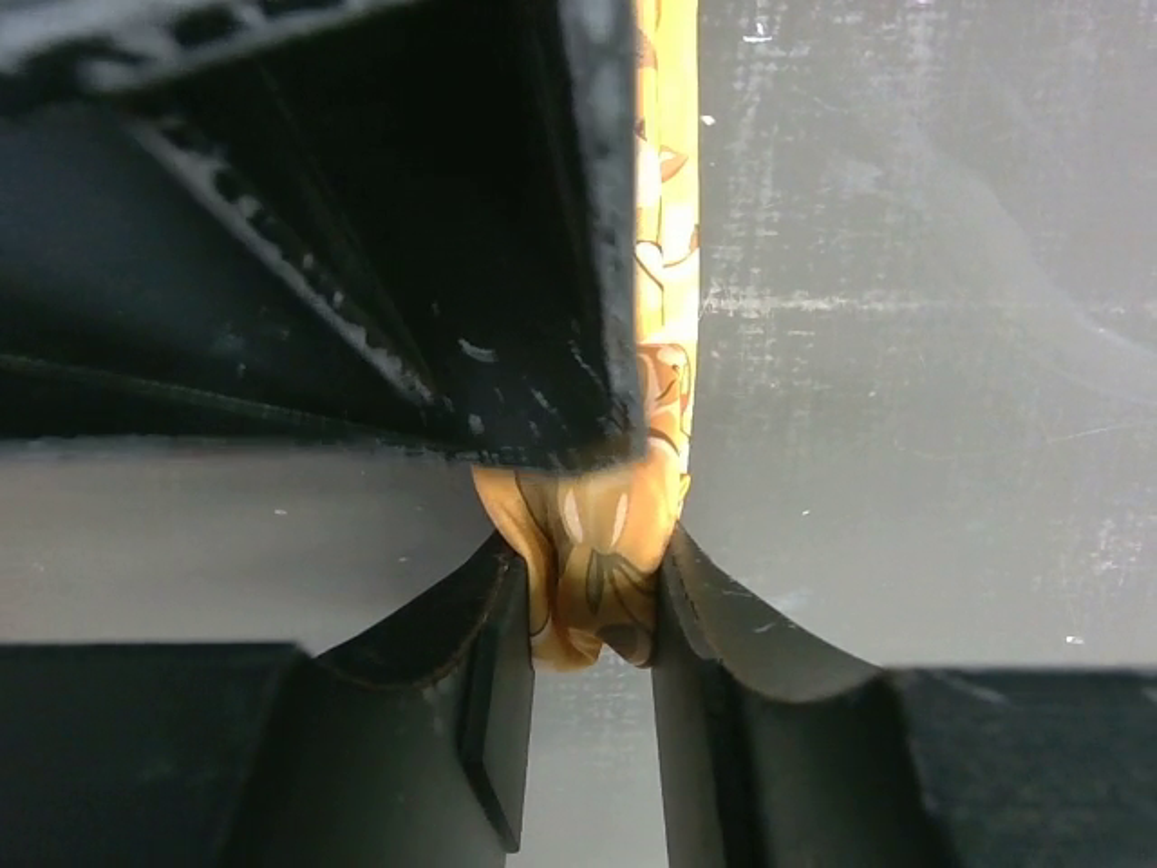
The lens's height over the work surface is 14.3 cm.
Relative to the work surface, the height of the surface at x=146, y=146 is 9.1 cm.
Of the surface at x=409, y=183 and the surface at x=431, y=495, the surface at x=409, y=183 is higher.
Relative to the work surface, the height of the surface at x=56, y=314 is 8.5 cm.
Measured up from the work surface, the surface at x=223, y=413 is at 7.7 cm.
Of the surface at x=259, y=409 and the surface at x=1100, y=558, the surface at x=1100, y=558 is lower.
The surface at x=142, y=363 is 8.0 cm above the work surface.
